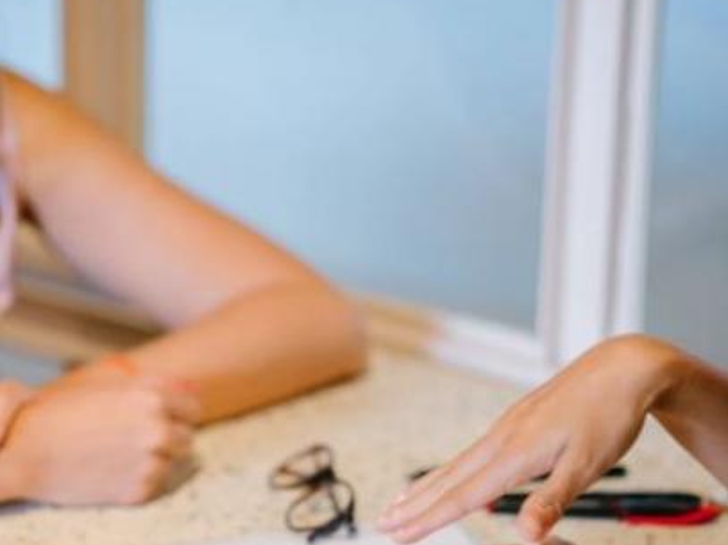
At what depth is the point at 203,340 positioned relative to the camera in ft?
4.66

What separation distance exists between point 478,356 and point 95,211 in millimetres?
388

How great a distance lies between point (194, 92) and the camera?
6.39 feet

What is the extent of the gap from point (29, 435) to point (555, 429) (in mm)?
428

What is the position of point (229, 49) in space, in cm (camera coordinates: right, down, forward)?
(-15, -25, 190)

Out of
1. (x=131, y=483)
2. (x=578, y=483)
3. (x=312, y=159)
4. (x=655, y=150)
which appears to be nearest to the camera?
(x=578, y=483)

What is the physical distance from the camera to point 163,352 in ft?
4.61

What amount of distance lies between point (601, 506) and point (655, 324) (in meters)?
0.31

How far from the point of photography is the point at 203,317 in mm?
1496

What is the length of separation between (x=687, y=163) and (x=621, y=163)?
57mm

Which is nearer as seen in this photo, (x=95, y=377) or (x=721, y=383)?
(x=721, y=383)

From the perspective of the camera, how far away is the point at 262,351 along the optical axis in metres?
1.43

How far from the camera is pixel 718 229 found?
4.75 ft

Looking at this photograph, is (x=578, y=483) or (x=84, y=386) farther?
(x=84, y=386)

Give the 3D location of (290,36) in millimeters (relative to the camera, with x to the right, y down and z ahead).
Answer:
(-78, -251, 1813)

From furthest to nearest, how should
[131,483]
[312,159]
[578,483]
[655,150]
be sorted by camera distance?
[312,159] > [655,150] > [131,483] > [578,483]

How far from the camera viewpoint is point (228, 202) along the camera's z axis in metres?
1.97

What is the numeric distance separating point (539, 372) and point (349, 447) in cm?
26

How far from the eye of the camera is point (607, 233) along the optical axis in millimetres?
1492

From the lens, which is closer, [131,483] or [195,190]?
[131,483]

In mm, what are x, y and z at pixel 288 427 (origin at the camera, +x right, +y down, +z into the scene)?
(-63, 130, 1419)

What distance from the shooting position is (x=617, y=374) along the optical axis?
1.00 metres

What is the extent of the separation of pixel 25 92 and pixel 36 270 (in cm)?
53
